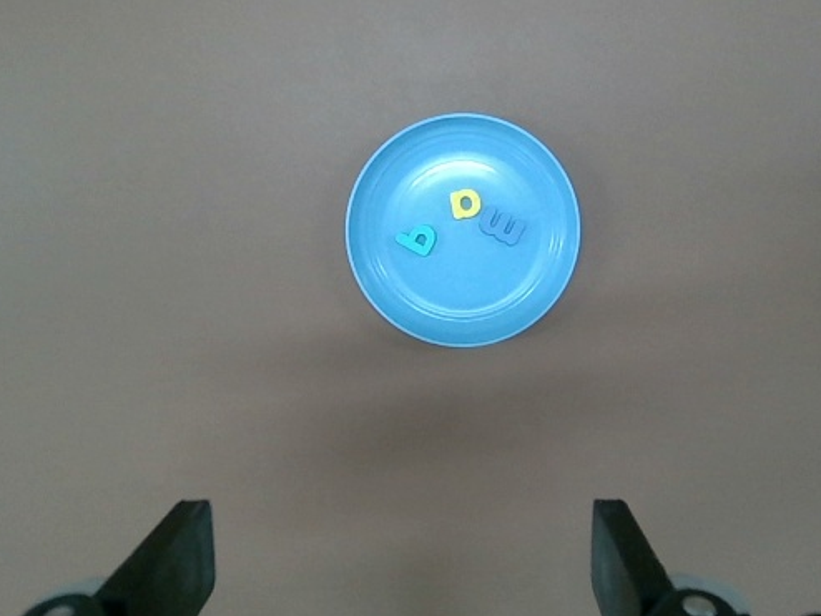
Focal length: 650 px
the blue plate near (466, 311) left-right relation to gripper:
right
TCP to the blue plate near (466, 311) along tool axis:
15.9 inches
